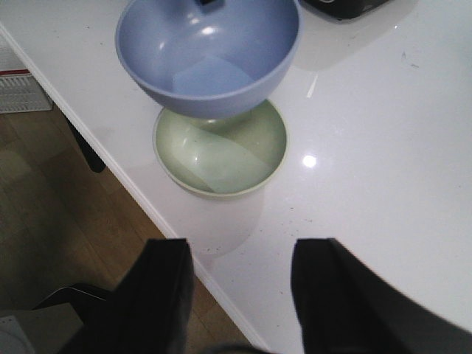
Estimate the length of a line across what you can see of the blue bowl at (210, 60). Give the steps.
Real size: about 12.2 cm
Opposite edges: (119, 59), (291, 59)
Size in the image = 291 - 119 = 172 px
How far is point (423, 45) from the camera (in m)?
0.52
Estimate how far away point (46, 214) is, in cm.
118.4
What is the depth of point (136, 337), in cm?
7.3
